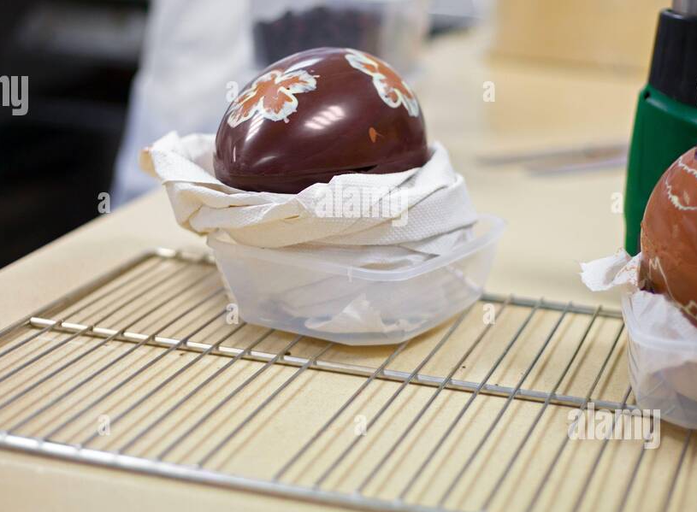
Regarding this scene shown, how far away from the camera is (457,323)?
82 cm

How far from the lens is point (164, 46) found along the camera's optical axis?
1.57 meters

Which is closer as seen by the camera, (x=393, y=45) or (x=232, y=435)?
(x=232, y=435)

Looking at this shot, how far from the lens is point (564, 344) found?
0.79 meters

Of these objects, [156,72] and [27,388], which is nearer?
[27,388]

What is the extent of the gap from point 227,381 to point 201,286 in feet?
0.57

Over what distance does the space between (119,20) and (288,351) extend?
5.71ft

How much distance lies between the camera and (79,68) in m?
2.37

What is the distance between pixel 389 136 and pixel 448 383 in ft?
0.61

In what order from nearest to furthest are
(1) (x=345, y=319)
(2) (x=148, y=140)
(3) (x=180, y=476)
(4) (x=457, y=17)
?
1. (3) (x=180, y=476)
2. (1) (x=345, y=319)
3. (2) (x=148, y=140)
4. (4) (x=457, y=17)

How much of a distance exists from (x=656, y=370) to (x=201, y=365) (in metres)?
0.29

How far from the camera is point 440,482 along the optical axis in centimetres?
60

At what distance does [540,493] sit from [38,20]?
6.59 ft

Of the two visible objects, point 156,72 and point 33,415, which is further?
point 156,72

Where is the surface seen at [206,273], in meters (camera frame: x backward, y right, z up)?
(-0.90, -0.12, -0.01)

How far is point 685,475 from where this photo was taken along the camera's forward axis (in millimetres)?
612

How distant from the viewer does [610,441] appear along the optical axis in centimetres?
65

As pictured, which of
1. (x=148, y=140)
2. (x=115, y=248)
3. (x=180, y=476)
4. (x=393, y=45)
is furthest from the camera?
(x=148, y=140)

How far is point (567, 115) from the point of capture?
4.81 feet

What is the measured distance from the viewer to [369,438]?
647mm

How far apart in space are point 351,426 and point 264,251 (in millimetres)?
161

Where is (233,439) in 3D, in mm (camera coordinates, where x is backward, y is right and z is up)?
(-639, -67, -107)

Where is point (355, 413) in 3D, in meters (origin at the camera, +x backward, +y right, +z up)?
(-0.68, 0.00, -0.10)
